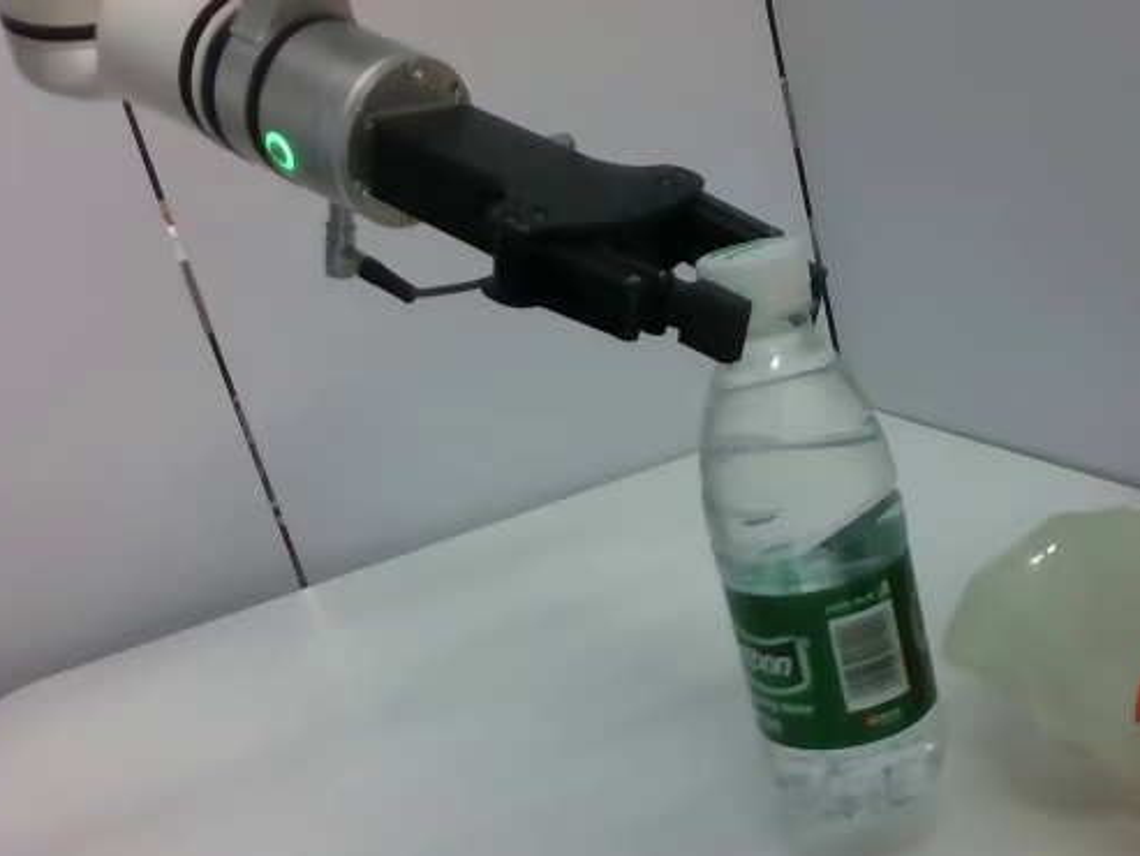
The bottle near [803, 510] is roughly 59 mm across.
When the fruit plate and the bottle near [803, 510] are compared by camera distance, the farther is the fruit plate.
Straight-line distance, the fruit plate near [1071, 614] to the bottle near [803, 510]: 183 mm.
